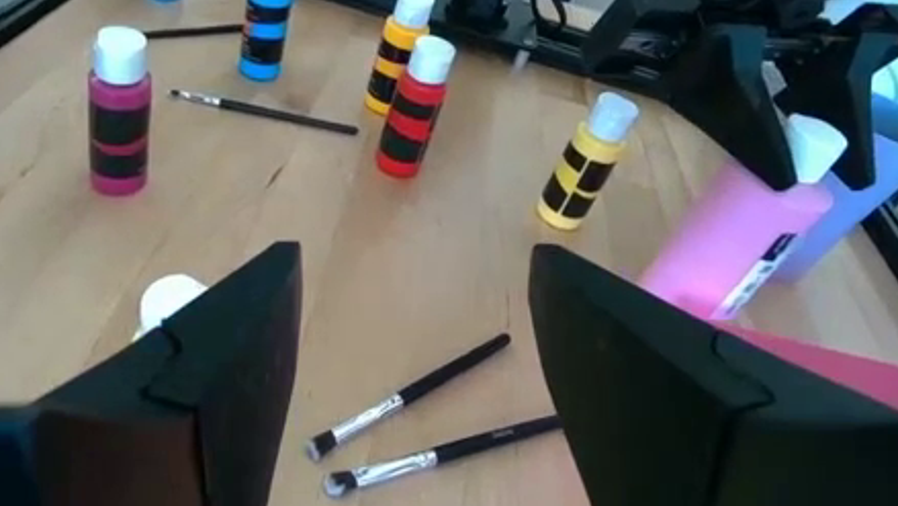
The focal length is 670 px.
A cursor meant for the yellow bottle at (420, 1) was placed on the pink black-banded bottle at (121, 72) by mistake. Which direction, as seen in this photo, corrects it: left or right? right
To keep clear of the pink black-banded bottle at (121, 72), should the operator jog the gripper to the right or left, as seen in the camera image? right
